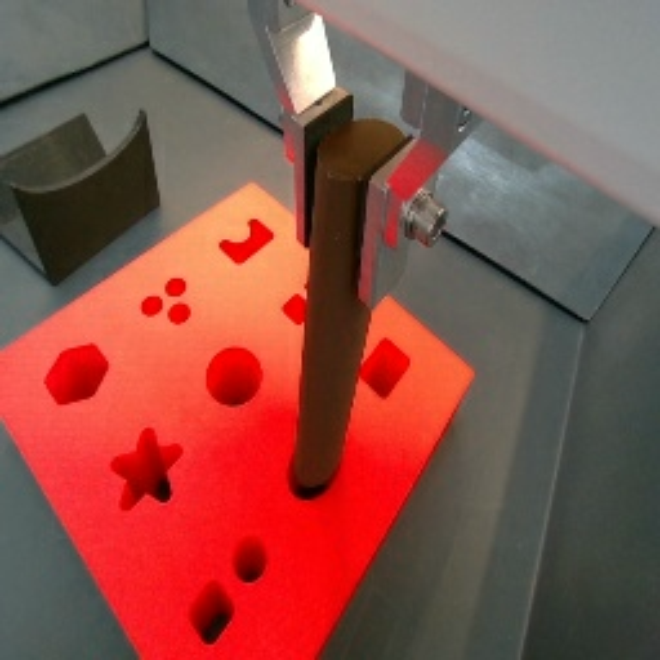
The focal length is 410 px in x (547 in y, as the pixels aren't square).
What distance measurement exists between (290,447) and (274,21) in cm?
17.3

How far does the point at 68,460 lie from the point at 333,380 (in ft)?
0.507

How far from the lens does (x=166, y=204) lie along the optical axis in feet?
1.354

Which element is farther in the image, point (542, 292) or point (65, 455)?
point (542, 292)

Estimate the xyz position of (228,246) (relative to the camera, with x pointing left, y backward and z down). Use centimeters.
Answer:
(7.6, -32.6, -5.2)

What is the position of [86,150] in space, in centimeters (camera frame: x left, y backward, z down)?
(24.3, -41.2, -14.1)

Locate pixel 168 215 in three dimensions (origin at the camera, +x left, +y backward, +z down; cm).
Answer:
(15.4, -40.5, -8.9)

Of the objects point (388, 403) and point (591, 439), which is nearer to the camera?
point (388, 403)

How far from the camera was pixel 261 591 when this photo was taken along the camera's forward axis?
199 mm

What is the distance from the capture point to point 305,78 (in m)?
0.125

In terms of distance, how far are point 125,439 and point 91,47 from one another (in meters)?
0.485

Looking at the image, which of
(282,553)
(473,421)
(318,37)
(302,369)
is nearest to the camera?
(318,37)

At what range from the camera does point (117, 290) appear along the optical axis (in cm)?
28.4

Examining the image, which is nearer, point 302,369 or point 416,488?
point 302,369

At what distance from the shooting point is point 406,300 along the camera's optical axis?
0.383 m

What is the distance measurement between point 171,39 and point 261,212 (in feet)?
1.156

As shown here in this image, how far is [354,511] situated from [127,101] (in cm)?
48.3

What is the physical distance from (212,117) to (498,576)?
1.572 ft

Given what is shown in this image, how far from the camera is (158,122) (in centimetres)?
48.7

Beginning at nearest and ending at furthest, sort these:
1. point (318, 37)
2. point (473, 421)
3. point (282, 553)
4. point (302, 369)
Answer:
1. point (318, 37)
2. point (302, 369)
3. point (282, 553)
4. point (473, 421)

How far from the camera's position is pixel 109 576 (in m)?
0.193

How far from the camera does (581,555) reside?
0.808ft

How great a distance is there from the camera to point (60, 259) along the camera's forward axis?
1.107ft
